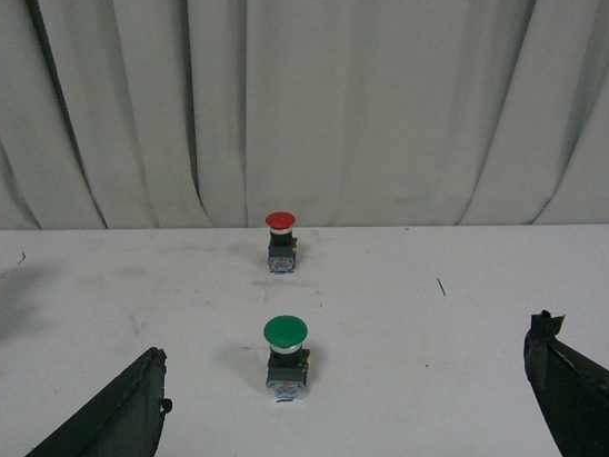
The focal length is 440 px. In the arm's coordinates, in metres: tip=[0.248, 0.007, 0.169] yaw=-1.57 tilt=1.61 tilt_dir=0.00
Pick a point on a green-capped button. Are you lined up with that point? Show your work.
Green-capped button: at (286, 330)
Where the gripper would land if lowered straight down: below the image
Gap right in the image ~ -0.019 m
Gap up in the image ~ 0.232 m
Image right, in the arm's axes = (cos(yaw), sin(yaw)) = (cos(-1.57), sin(-1.57)) = (0.001, -1.000)
Image up, in the arm's axes = (-sin(yaw), cos(yaw)) = (1.000, 0.001)
Move = gap right * image right + gap up * image up = -0.019 * (0.001, -1.000) + 0.232 * (1.000, 0.001) = (0.232, 0.019) m
Target = tip + move = (0.248, 0.007) + (0.232, 0.019) = (0.480, 0.026) m
Length of the move = sqrt(0.232**2 + 0.019**2) = 0.233 m
Lined up (within 0.02 m)? 0.233 >= 0.02, so no
